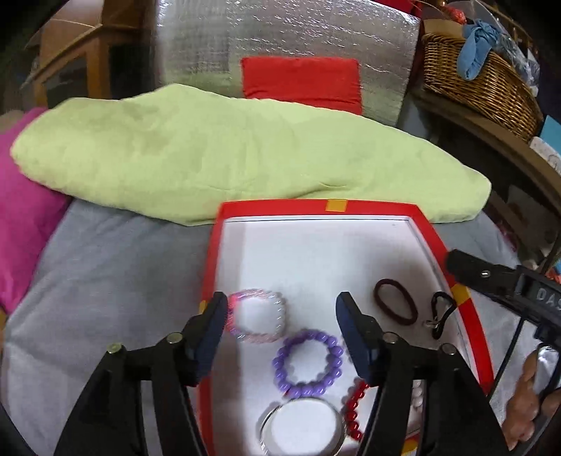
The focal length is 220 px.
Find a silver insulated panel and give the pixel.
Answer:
[280, 31]

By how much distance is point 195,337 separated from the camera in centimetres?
7.5

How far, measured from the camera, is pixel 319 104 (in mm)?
580

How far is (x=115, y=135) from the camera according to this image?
0.615 feet

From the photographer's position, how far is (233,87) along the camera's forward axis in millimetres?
622

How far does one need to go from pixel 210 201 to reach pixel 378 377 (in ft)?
0.751

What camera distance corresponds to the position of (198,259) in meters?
0.222

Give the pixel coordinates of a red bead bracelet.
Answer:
(352, 414)

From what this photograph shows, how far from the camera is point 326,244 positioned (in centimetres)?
23.8

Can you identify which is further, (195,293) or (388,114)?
(388,114)

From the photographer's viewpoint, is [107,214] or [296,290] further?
[107,214]

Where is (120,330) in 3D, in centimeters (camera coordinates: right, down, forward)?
(-15.3, 8.5, 15.1)

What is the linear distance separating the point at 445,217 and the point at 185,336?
398 millimetres

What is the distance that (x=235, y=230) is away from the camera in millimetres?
244

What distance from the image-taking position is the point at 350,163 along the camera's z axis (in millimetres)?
270

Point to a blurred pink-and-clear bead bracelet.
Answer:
(259, 340)

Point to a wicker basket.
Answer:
[480, 84]

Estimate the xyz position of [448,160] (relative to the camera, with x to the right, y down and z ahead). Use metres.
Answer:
(0.322, -0.154, 0.298)

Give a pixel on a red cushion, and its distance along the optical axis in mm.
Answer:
(302, 82), 561 mm

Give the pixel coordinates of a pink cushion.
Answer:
(20, 217)

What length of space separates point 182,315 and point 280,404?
11.6 cm

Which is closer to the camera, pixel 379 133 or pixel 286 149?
pixel 286 149

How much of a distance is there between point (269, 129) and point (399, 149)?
0.725ft
